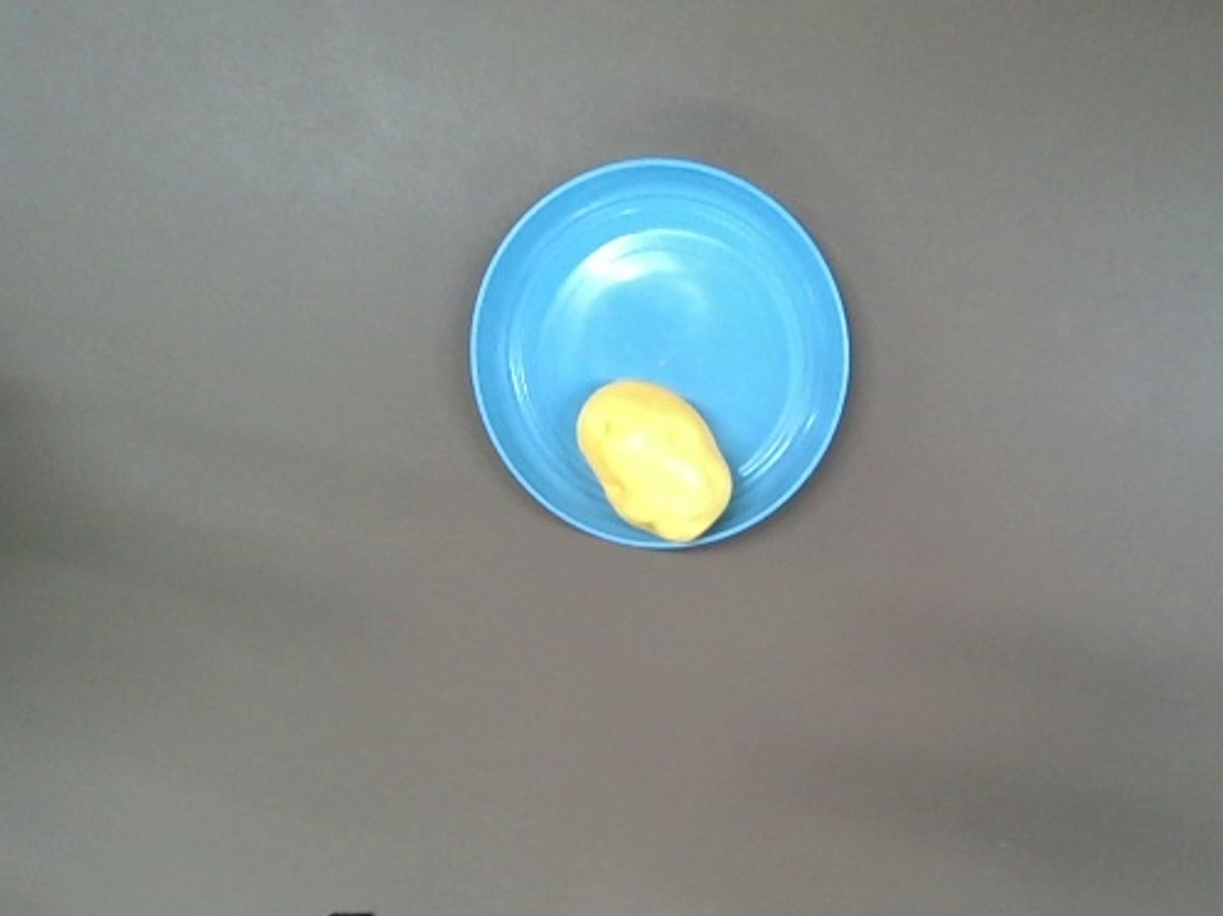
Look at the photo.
How long is the potato please (centimeters)? Answer: 9.0 cm
width of the potato (centimeters)? Answer: 6.3 cm
what is distance between the potato located at (x=655, y=461) and the plate located at (x=675, y=257)
Give it in centimeters. Answer: 11.2 cm
